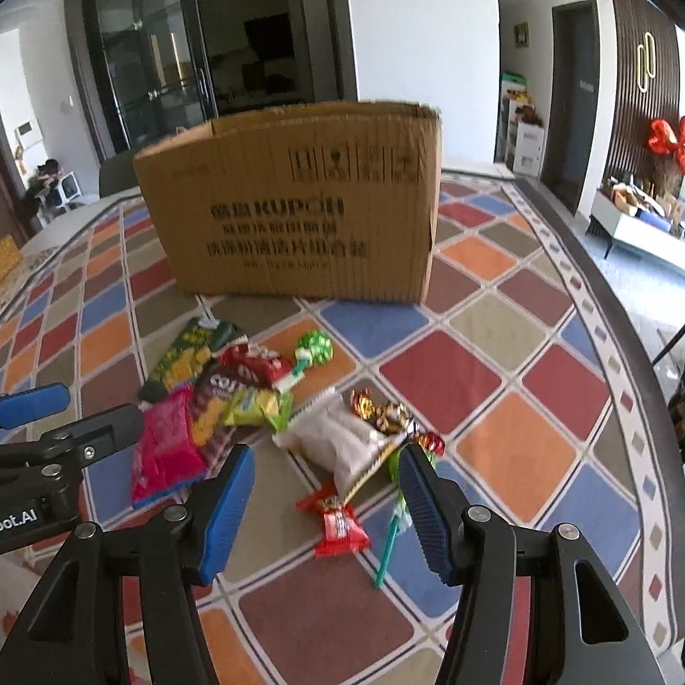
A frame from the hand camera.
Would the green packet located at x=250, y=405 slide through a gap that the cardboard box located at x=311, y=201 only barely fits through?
Yes
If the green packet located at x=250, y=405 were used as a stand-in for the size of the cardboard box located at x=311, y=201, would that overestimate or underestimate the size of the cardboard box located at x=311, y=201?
Underestimate
